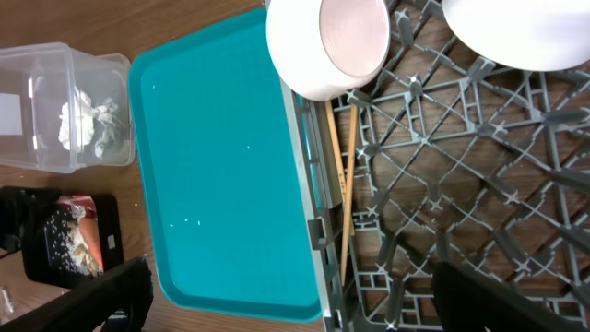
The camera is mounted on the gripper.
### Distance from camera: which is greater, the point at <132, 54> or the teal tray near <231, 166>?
The point at <132, 54>

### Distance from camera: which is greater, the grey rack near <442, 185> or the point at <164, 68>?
The point at <164, 68>

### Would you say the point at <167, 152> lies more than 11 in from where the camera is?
Yes

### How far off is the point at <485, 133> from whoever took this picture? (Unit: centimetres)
28.9 cm

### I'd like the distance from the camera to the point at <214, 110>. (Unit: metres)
0.435 m

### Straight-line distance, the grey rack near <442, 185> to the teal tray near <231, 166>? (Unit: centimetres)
27.3 cm

